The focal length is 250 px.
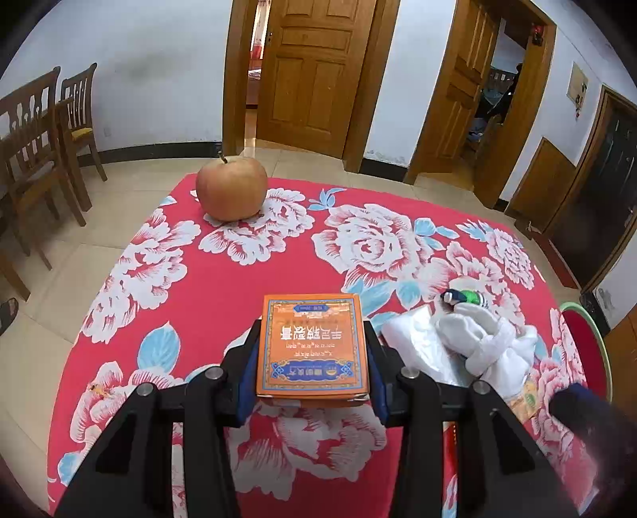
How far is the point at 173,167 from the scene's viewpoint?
1412 mm

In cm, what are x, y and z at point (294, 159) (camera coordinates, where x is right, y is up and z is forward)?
(-15.2, 76.3, 166.9)

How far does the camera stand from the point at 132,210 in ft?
3.473

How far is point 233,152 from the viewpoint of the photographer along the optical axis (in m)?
1.558

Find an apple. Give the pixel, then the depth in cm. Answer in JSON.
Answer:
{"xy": [232, 187], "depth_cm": 19.9}

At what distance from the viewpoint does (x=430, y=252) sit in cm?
24.7

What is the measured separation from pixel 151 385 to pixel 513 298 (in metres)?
0.333

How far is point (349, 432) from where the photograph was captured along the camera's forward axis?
0.118m

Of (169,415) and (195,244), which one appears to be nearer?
(169,415)

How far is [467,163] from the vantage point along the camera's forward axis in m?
2.632

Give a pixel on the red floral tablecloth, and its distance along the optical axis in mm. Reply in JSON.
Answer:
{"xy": [223, 287], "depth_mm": 178}

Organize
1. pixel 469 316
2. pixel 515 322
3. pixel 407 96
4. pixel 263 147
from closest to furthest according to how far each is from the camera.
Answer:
pixel 469 316 < pixel 515 322 < pixel 407 96 < pixel 263 147

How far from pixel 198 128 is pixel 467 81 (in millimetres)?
2208

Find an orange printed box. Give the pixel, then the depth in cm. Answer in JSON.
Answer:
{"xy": [313, 346], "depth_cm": 9.4}

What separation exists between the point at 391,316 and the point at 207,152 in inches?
70.71

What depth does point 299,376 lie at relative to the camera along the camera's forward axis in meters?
0.088

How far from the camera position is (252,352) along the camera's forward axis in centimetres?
9.1

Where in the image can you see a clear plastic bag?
(414, 342)

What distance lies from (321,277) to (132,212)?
135.1cm

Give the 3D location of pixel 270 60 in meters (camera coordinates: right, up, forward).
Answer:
(-0.344, 1.566, 1.378)

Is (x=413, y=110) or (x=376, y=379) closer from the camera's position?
(x=376, y=379)
